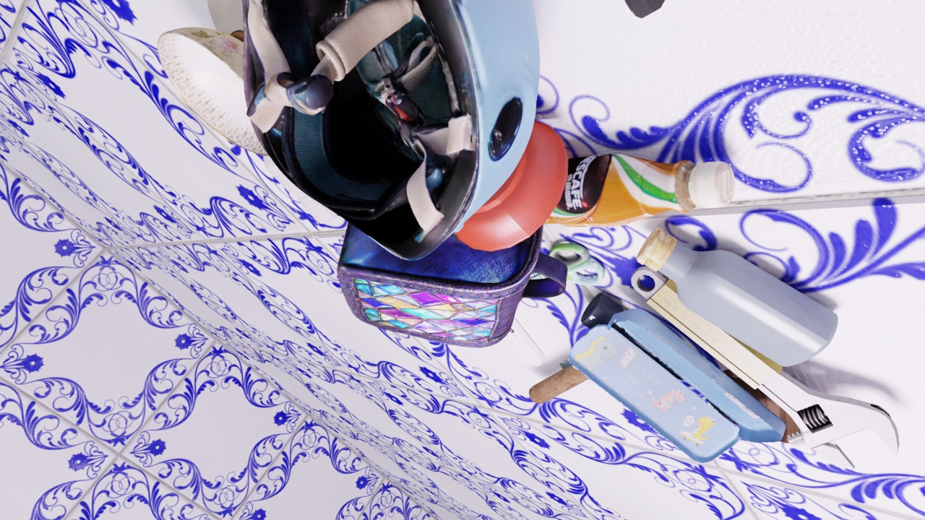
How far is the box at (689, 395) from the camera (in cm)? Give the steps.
Endpoints: (614, 314), (778, 442)
Actual size ≈ 21.8 cm
Size in the image = √((778 − 614)² + (442 − 314)²) = 208 px
Focal length ≈ 660 px
Depth = focal length × actual size / size in the image = 660 × 21.8 / 208 = 69.2 cm
